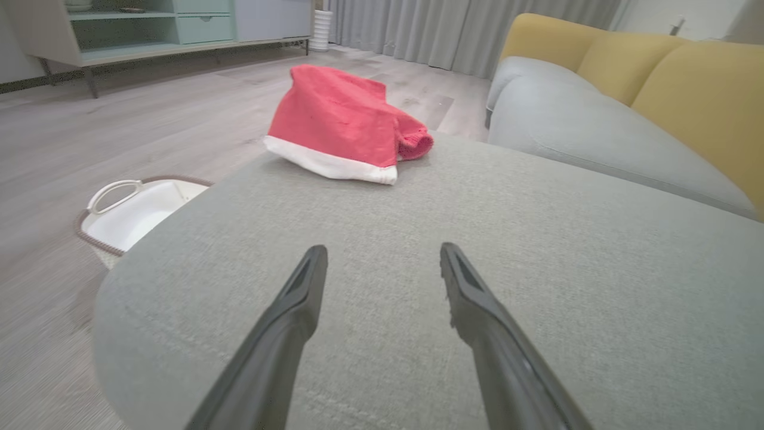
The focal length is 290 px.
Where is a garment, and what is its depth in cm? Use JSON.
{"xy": [341, 133], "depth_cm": 30.4}
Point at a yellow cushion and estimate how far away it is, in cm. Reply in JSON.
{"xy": [622, 58], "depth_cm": 162.1}
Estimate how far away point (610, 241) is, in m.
0.29
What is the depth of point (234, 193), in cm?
29.5
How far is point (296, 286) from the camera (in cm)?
8.6
